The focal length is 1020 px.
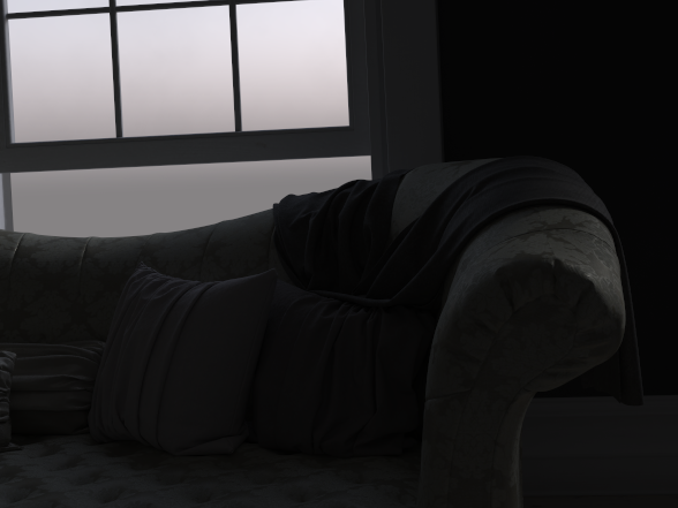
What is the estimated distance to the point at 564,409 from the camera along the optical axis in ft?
11.3

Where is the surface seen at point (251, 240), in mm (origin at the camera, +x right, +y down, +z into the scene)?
(-247, -40, 2936)

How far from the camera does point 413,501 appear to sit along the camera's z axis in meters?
2.13

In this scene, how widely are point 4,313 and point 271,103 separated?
1.13 m

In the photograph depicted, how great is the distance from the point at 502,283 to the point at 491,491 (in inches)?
14.7

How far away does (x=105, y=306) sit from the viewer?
2974 mm

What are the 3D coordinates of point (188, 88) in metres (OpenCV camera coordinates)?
(-0.52, -0.58, 3.58)

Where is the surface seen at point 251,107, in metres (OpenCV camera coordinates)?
(-0.30, -0.51, 3.54)

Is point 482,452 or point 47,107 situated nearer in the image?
point 482,452

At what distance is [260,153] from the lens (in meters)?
3.52

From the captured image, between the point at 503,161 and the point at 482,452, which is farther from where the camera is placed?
the point at 503,161

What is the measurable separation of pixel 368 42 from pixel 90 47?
100 centimetres

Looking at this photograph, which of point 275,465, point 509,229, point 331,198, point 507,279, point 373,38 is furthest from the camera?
point 373,38

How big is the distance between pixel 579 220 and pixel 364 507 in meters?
0.72

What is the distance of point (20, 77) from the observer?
3.67 m

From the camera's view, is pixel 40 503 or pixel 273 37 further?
pixel 273 37

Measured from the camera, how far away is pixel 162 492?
7.21 ft

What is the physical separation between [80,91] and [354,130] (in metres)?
0.99

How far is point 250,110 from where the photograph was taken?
3.54 metres

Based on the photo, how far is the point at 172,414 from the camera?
8.22 feet

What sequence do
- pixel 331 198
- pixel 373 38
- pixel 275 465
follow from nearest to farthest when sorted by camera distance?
pixel 275 465
pixel 331 198
pixel 373 38

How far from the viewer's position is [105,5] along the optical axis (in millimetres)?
3602

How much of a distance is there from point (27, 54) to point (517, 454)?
2528 mm
